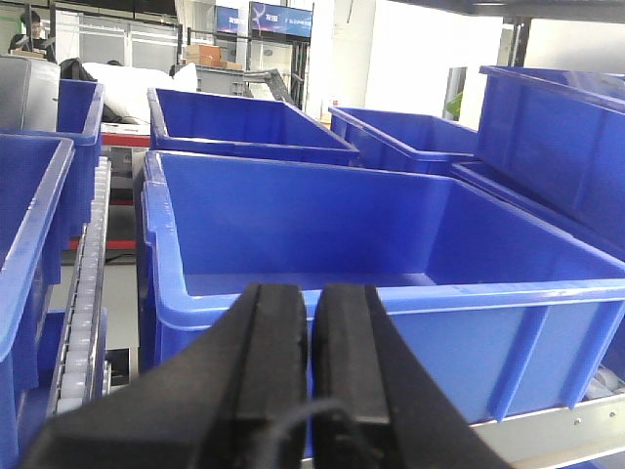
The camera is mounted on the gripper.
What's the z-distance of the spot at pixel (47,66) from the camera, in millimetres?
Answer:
~735 millimetres
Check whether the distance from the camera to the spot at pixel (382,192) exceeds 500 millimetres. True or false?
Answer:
true
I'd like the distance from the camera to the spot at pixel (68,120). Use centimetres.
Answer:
~96.0 centimetres
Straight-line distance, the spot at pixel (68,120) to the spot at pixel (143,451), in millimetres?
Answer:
~1029 millimetres
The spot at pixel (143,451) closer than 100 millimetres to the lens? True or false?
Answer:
true
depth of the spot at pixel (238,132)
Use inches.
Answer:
~48.7 inches
